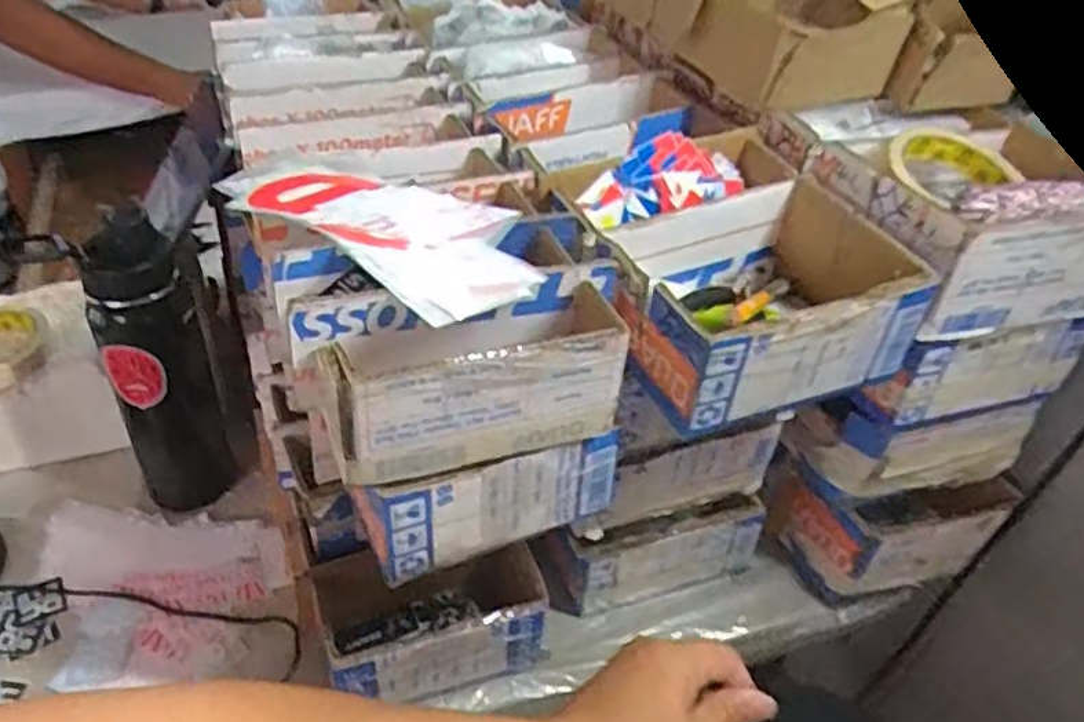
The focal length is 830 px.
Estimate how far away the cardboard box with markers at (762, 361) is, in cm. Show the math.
Opposite edges: (627, 368), (912, 253)
Actual size: about 18.8 cm
Size in the image = sqrt((912 - 627)^2 + (368 - 253)^2) = 307 px
Depth = focal length * actual size / size in the image = 830 * 18.8 / 307 = 50.8 cm
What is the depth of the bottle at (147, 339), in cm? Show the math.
Opposite edges: (122, 207), (196, 510)
Actual size: about 25.4 cm
Size in the image = sqrt((196 - 122)^2 + (510 - 207)^2) = 312 px
Depth = focal length * actual size / size in the image = 830 * 25.4 / 312 = 67.6 cm
